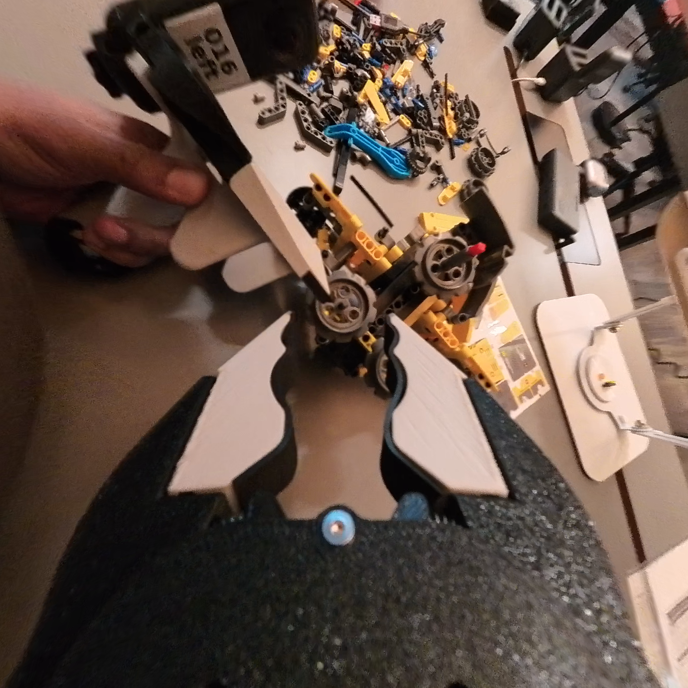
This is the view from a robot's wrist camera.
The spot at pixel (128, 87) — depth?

The distance between the lens and the spot at pixel (128, 87) is 0.159 m.

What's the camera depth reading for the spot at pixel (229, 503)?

In this image, the depth of the spot at pixel (229, 503) is roughly 0.062 m.

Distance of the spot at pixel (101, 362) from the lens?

Seen from the camera, the spot at pixel (101, 362) lies at a depth of 0.182 m.

